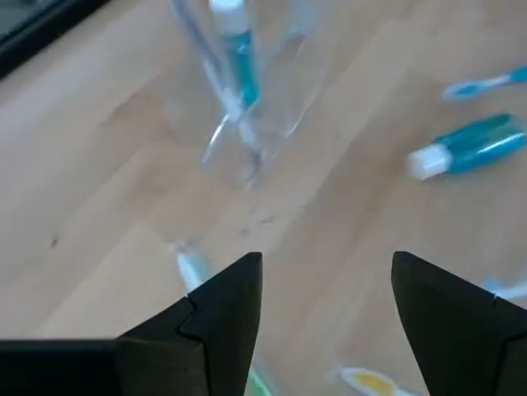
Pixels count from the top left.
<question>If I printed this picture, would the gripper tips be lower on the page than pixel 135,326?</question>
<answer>no</answer>
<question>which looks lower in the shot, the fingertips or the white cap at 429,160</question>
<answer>the fingertips</answer>
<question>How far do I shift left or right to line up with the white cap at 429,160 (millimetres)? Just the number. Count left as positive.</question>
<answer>-89</answer>
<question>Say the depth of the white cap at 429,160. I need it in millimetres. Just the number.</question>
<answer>258</answer>
